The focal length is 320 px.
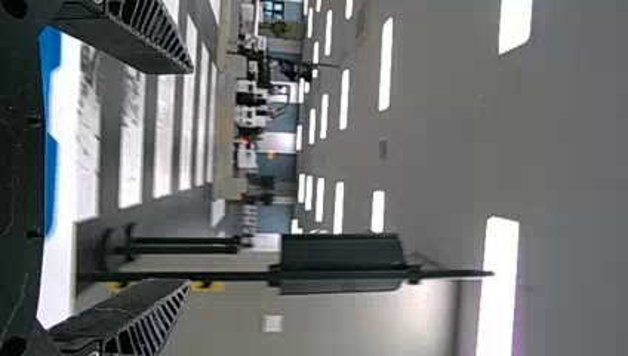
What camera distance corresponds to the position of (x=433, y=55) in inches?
125.15

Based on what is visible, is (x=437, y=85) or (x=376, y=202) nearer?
(x=437, y=85)

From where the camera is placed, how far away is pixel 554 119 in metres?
1.817

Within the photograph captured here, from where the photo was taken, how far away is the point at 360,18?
18.574ft

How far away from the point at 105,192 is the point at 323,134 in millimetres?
6870

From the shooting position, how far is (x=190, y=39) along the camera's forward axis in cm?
416.0

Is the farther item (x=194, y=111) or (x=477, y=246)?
(x=194, y=111)

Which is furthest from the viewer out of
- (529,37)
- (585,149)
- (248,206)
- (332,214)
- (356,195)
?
(248,206)

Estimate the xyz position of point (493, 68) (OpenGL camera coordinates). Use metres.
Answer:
(1.310, 0.786, -2.328)

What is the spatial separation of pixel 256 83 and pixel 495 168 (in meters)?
7.820

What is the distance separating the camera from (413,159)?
3518mm

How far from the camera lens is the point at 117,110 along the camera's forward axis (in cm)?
225.8

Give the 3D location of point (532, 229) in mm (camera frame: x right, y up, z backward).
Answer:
(1327, -322, -1939)

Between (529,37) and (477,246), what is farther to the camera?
(477,246)

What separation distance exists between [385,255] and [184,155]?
323.6 cm

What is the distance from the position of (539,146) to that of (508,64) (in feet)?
2.103

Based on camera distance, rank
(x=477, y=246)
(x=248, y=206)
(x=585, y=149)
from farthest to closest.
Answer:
(x=248, y=206) → (x=477, y=246) → (x=585, y=149)

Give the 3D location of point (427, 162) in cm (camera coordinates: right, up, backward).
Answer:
(113.4, 14.1, -323.1)

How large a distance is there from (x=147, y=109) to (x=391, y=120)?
9.200ft

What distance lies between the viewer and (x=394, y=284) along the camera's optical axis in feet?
5.862

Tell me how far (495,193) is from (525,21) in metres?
1.149

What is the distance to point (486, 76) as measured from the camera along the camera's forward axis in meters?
2.397

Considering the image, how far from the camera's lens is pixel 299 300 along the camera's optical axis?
2378mm
